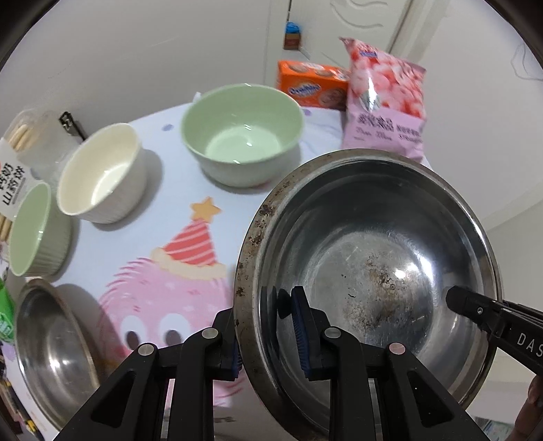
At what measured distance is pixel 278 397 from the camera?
0.206 ft

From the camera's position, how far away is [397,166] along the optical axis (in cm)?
12.0

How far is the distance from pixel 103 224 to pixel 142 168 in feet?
0.287

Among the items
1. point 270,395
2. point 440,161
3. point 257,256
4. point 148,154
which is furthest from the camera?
point 440,161

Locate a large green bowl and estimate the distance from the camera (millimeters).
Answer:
[243,133], 243 millimeters

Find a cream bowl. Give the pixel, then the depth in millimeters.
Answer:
(104,171), 214 millimeters

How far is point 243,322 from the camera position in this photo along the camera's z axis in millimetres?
80

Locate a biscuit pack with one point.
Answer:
[14,168]

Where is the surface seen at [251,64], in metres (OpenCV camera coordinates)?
(-0.084, -0.658, 0.720)

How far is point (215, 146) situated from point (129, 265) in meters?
0.163

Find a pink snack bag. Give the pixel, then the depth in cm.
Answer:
[385, 98], 18.5 cm

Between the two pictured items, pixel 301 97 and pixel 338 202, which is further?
pixel 301 97

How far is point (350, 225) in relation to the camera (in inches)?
5.79

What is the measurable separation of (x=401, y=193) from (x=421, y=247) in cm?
5.0

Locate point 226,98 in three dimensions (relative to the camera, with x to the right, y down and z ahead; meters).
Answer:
(-0.049, -0.135, 0.205)

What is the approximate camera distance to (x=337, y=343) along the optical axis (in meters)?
0.066

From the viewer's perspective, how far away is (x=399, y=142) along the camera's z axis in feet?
0.666

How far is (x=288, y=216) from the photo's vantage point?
4.32 inches

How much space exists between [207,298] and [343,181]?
5.88 inches

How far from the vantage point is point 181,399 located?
0.039 meters

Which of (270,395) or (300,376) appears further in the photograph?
(300,376)

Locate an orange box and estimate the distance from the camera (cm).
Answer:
(312, 85), 24.1 cm

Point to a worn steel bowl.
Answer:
(368, 258)
